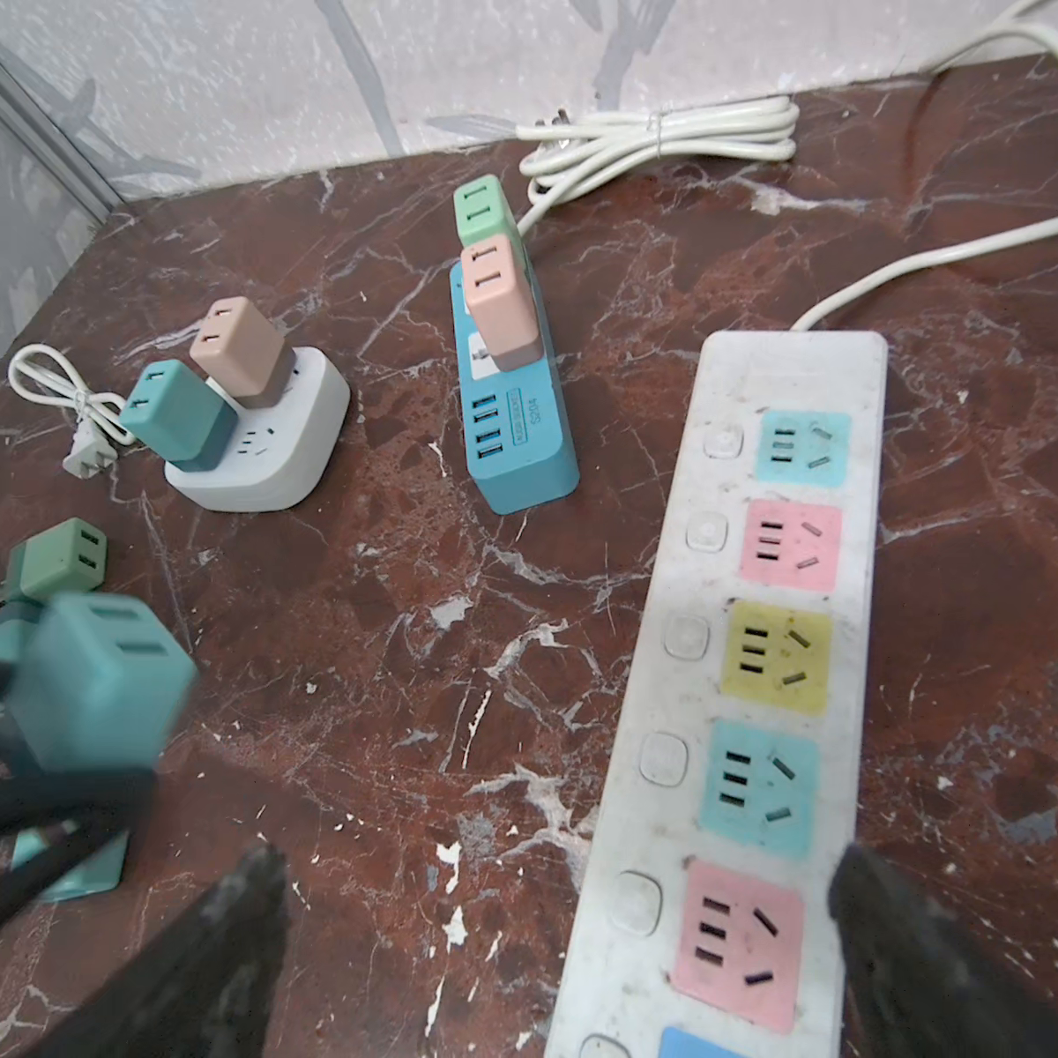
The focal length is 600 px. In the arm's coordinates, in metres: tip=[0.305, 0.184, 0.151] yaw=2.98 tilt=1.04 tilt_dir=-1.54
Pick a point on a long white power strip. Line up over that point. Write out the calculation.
Long white power strip: at (701, 972)
Going straight down, the gripper lands at: (655, 895)
Error right in the image: about 0.011 m
Error up in the image: about -0.018 m
Image right, in the arm's axes = (cos(yaw), sin(yaw)) = (cos(2.98), sin(2.98)) = (-0.987, 0.161)
Image up, in the arm's axes = (-sin(yaw), cos(yaw)) = (-0.161, -0.987)
Move = error right * image right + error up * image up = 0.011 * (-0.987, 0.161) + (-0.018) * (-0.161, -0.987) = (-0.008, 0.020) m
Goal = tip + move = (0.305, 0.184) + (-0.008, 0.020) = (0.297, 0.204) m
Length of the move = sqrt((-0.008)^2 + 0.020^2) = 0.022 m
Lined up already (within 0.02 m)? 0.022 >= 0.02, so no
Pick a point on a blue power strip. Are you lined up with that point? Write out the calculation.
Blue power strip: at (518, 446)
Going straight down, the gripper lands at: (655, 895)
Error right in the image: about -0.049 m
Error up in the image: about 0.177 m
Image right, in the arm's axes = (cos(yaw), sin(yaw)) = (cos(2.98), sin(2.98)) = (-0.987, 0.161)
Image up, in the arm's axes = (-sin(yaw), cos(yaw)) = (-0.161, -0.987)
Move = error right * image right + error up * image up = -0.049 * (-0.987, 0.161) + 0.177 * (-0.161, -0.987) = (0.020, -0.183) m
Goal = tip + move = (0.305, 0.184) + (0.020, -0.183) = (0.325, 0.001) m
Length of the move = sqrt(0.020^2 + (-0.183)^2) = 0.184 m
Lined up (within 0.02 m)? 0.184 >= 0.02, so no
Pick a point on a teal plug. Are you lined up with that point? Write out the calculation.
Teal plug: at (178, 413)
Going straight down, the gripper lands at: (655, 895)
Error right in the image: about -0.233 m
Error up in the image: about 0.215 m
Image right, in the arm's axes = (cos(yaw), sin(yaw)) = (cos(2.98), sin(2.98)) = (-0.987, 0.161)
Image up, in the arm's axes = (-sin(yaw), cos(yaw)) = (-0.161, -0.987)
Move = error right * image right + error up * image up = -0.233 * (-0.987, 0.161) + 0.215 * (-0.161, -0.987) = (0.195, -0.250) m
Goal = tip + move = (0.305, 0.184) + (0.195, -0.250) = (0.500, -0.066) m
Length of the move = sqrt(0.195^2 + (-0.250)^2) = 0.317 m
Lined up (within 0.02 m)? 0.317 >= 0.02, so no
